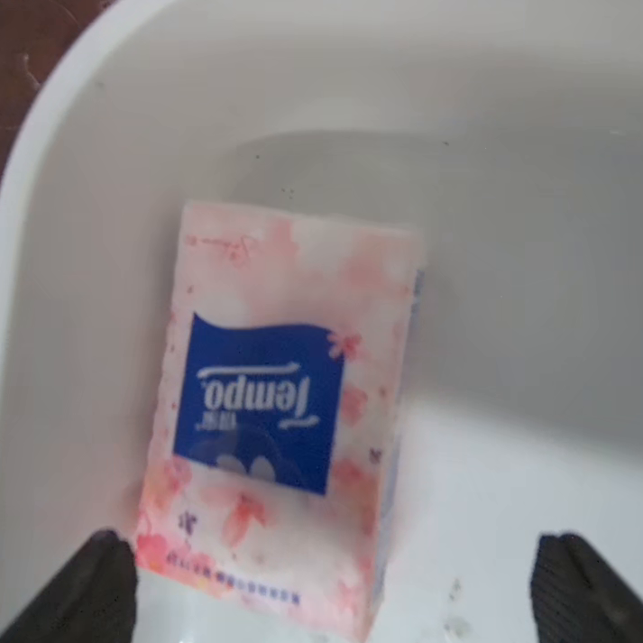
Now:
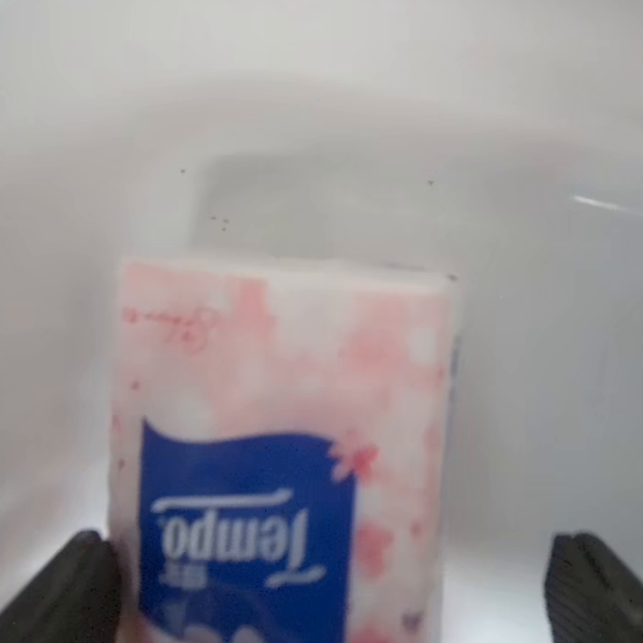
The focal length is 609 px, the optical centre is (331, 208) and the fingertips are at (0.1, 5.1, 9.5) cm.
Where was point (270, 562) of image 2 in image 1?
[282, 411]
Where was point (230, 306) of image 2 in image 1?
[266, 235]
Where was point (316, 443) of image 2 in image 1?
[320, 331]
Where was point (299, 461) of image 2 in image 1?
[306, 344]
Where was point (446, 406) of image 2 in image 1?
[409, 312]
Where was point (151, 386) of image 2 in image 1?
[203, 289]
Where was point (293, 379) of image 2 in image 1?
[306, 288]
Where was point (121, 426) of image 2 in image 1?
[177, 319]
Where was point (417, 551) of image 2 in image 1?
[383, 407]
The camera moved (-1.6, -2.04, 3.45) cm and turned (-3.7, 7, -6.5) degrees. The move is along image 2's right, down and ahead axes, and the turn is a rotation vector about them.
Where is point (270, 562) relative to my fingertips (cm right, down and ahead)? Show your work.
In image 1: (282, 411)
Lens distortion: small
Without the rotation = (282, 411) rotated by (3.7, -7, 6.5) degrees = (187, 361)
Parallax in y = 361 - 562 = -201 px
Pixels from centre = 361 - 208 = 153 px
Depth = (focal length * move down - pixels from centre * move ahead) / parallax = (609 * (-2.04) - 153 * 3.45) / (-201) = (-1242.36 - 527.85) / (-201) = -1770.21 / (-201) = 8.8 cm
Right of the camera ~ -0.9 cm
Down from the camera ~ 4.8 cm
From the fingertips = (right, down, depth) - fingertips = (-0.9, 4.8, 8.8) - (0.1, 5.1, 9.5) = (-1.0, -0.3, -0.7) cm
Between the fingers? yes
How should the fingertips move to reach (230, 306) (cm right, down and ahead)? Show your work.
In image 1: (266, 235)
Lens distortion: small
Without the rotation = (266, 235) rotated by (3.7, -7, 6.5) degrees = (189, 184)
Parallax in y = 184 - 306 = -122 px
Pixels from centre = 184 - 208 = -24 px
Depth = (focal length * move down - pixels from centre * move ahead) / parallax = (609 * (-2.04) - (-24) * 3.45) / (-122) = (-1242.36 - (-82.8)) / (-122) = -1159.56 / (-122) = 9.5 cm
Right of the camera = (x - centre x) * depth / focal length = (230 - 331) * 9.5 / 609 = -1.6 cm
Down from the camera = (y - centre y) * depth / focal length = (306 - 208) * 9.5 / 609 = 1.5 cm
From the fingertips = (right, down, depth) - fingertips = (-1.6, 1.5, 9.5) - (0.1, 5.1, 9.5) = (-1.7, -3.6, 0.0) cm
Between the fingers? no
